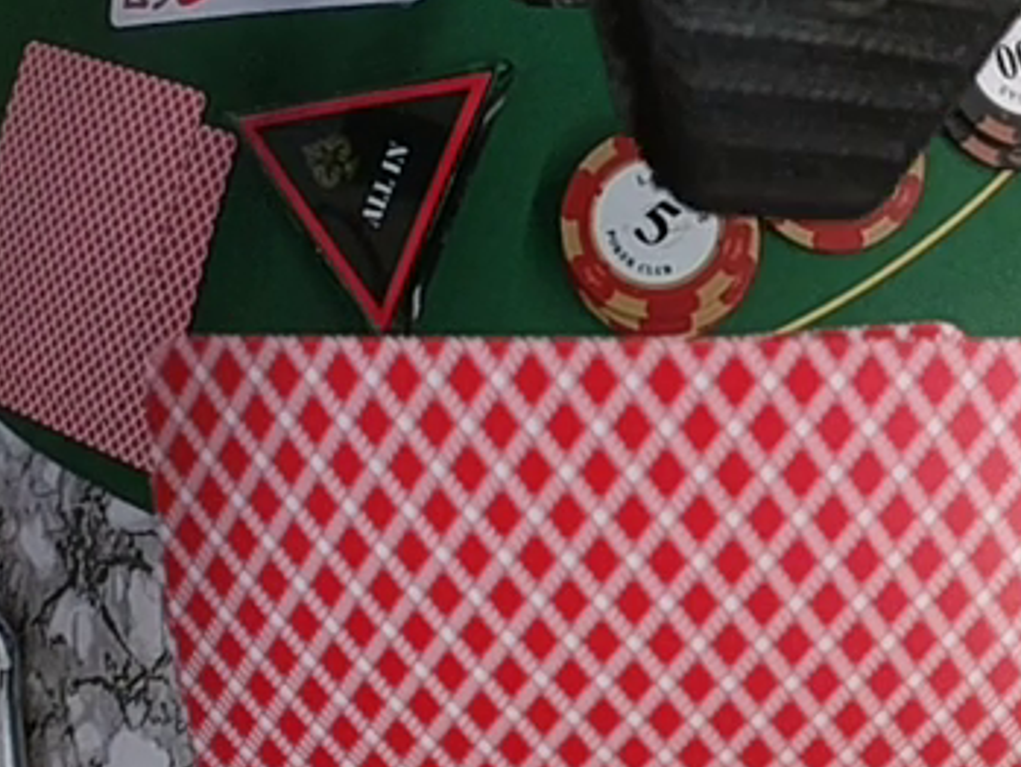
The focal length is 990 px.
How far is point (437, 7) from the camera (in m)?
0.220
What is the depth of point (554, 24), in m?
0.218
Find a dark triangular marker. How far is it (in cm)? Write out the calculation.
Position in the image: (370, 174)
Opposite edges: (365, 96), (406, 305)
Span in pixels = sqrt((406 - 365)**2 + (305 - 96)**2) = 213 px
Physical span ~ 4.8 cm
Distance = focal length * physical span / span in pixels = 990 * 4.8 / 213 = 22.3 cm
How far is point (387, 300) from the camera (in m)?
0.212
